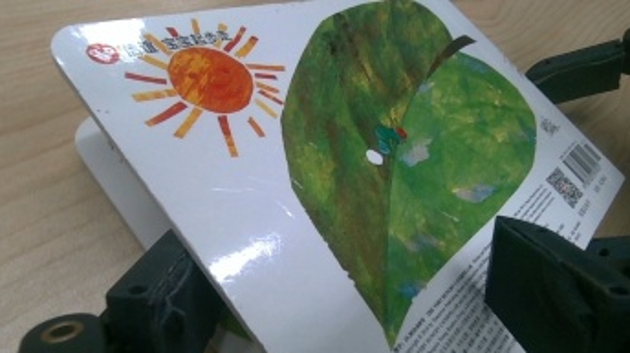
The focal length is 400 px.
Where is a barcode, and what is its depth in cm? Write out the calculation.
Pixel: (581, 160)
Edges: (571, 149), (596, 174)
Size in the image = √((596 - 571)² + (174 - 149)²) = 35 px
True size ≈ 1.5 cm
Depth = focal length × true size / size in the image = 400 × 1.5 / 35 = 17.1 cm
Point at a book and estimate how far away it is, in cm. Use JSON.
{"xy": [332, 132], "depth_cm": 10.0}
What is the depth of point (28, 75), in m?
0.13
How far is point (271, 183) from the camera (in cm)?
8.6
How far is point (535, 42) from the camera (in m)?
0.24
